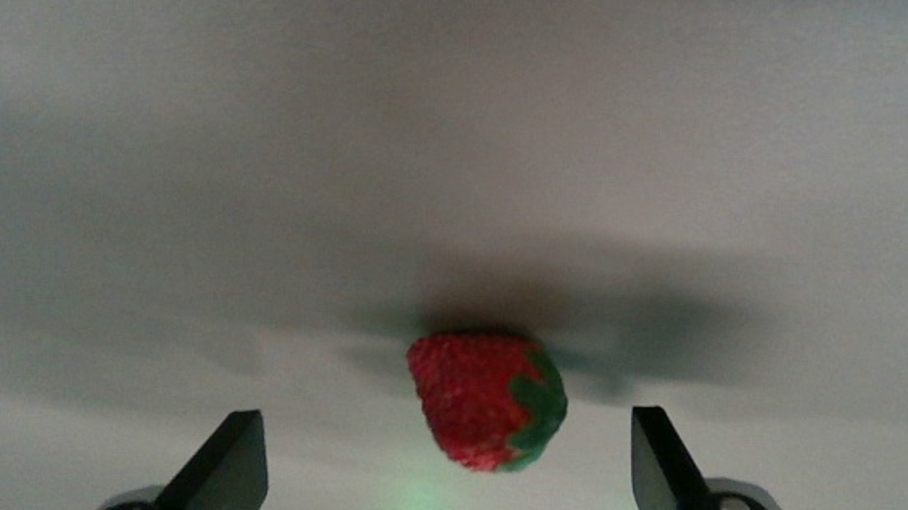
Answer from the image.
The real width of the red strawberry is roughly 1.3 inches.
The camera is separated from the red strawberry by 5.3 inches.
